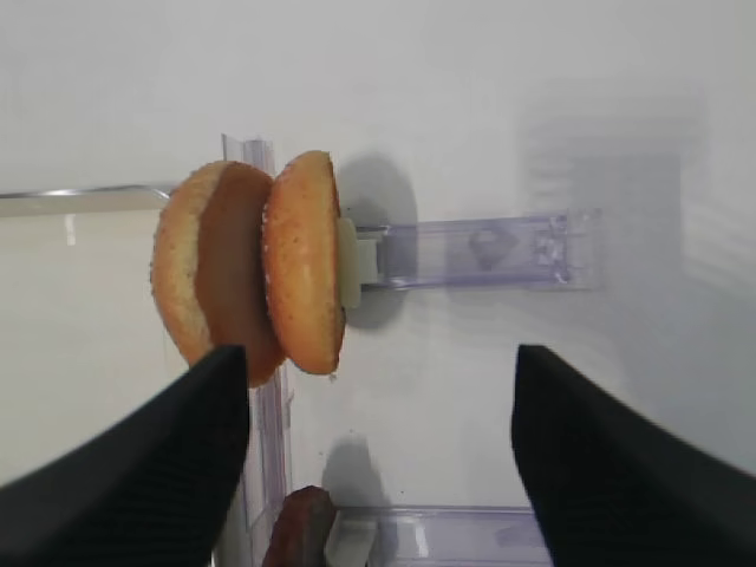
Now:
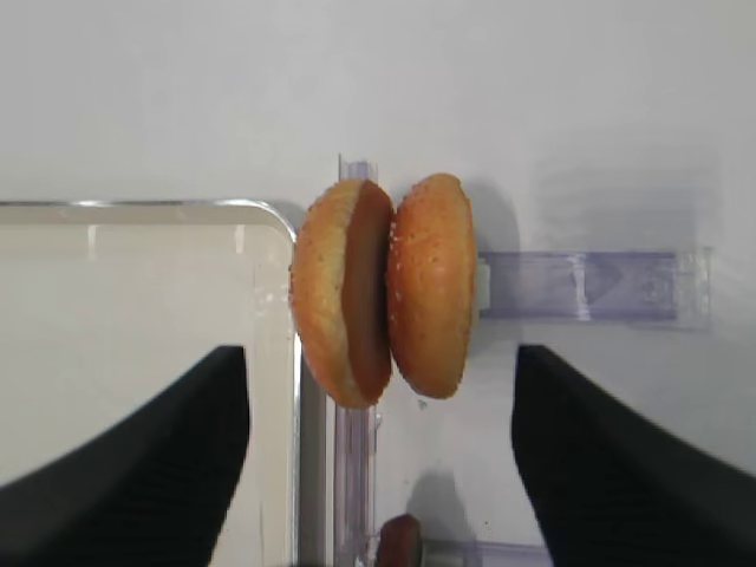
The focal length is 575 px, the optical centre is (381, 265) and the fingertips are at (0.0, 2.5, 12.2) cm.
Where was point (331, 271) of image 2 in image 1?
[182, 258]
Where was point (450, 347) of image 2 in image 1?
[318, 326]
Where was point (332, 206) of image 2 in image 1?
[189, 191]
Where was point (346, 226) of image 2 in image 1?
[200, 212]
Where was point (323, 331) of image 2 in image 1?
[179, 318]
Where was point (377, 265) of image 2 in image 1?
[252, 247]
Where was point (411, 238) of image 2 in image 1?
[275, 219]
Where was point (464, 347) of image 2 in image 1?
[334, 324]
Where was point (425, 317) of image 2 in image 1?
[291, 297]
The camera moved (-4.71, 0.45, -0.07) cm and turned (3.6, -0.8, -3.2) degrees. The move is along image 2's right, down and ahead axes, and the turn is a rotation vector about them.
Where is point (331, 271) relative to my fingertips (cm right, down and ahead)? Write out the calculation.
Match in image 1: (182, 258)
Lens distortion: small
With the camera's turn undone = (182, 258) rotated by (-3.6, 0.8, 3.2) degrees = (191, 283)
Parallax in x = 191 - 331 = -140 px
Pixels from centre = 191 - 381 = -190 px
Depth = (focal length · move right - pixels from centre · move ahead) / parallax = (575 · (-4.71) - (-190) · (-0.07)) / (-140) = (-2708.25 - 13.3) / (-140) = -2721.55 / (-140) = 19.4 cm
Right of the camera = (x - centre x) · depth / focal length = (331 - 381) · 19.4 / 575 = -1.7 cm
Down from the camera = (y - centre y) · depth / focal length = (271 - 265) · 19.4 / 575 = 0.2 cm
From the fingertips = (right, down, depth) - fingertips = (-1.7, 0.2, 19.4) - (0.0, 2.5, 12.2) = (-1.7, -2.3, 7.2) cm
Between the fingers? no
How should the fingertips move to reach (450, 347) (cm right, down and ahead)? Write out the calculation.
Match in image 1: (318, 326)
Lens distortion: small
With the camera's turn undone = (318, 326) rotated by (-3.6, 0.8, 3.2) degrees = (321, 359)
Parallax in x = 321 - 450 = -129 px
Pixels from centre = 321 - 381 = -60 px
Depth = (focal length · move right - pixels from centre · move ahead) / parallax = (575 · (-4.71) - (-60) · (-0.07)) / (-129) = (-2708.25 - 4.2) / (-129) = -2712.45 / (-129) = 21.0 cm
Right of the camera = (x - centre x) · depth / focal length = (450 - 381) · 21.0 / 575 = 2.5 cm
Down from the camera = (y - centre y) · depth / focal length = (347 - 265) · 21.0 / 575 = 3.0 cm
From the fingertips = (right, down, depth) - fingertips = (2.5, 3.0, 21.0) - (0.0, 2.5, 12.2) = (2.5, 0.5, 8.8) cm
Between the fingers? no
